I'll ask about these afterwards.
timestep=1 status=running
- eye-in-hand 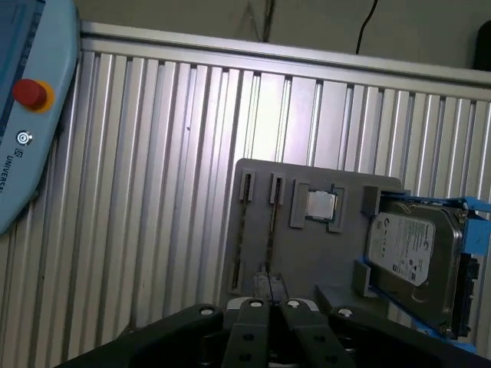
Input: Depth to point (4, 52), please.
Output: Looks like 34.1 cm.
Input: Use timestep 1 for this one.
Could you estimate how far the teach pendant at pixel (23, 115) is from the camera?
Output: The teach pendant at pixel (23, 115) sits about 34.0 cm away.
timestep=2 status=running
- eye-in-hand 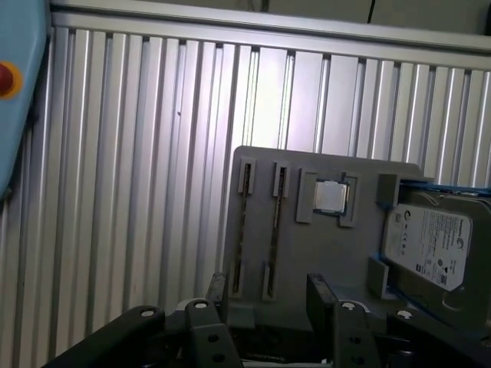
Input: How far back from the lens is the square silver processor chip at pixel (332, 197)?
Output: It's 32.1 cm away.
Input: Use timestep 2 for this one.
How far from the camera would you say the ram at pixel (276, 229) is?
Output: Around 32.8 cm.
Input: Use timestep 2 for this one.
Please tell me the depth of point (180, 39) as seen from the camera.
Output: It's 32.8 cm away.
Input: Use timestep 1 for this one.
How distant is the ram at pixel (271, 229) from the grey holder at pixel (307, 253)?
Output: ~5.4 cm
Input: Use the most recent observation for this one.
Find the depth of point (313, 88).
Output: About 33.1 cm from the camera.
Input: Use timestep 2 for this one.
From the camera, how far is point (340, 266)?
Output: Point (340, 266) sits about 33.4 cm away.
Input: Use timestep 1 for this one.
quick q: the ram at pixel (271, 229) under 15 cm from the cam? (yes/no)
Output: no
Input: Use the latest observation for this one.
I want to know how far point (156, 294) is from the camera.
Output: Somewhere near 34.1 cm.
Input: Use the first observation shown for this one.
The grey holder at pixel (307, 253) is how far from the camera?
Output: Its depth is about 37.2 cm.
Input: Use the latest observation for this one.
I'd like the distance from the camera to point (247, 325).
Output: 30.6 cm from the camera.
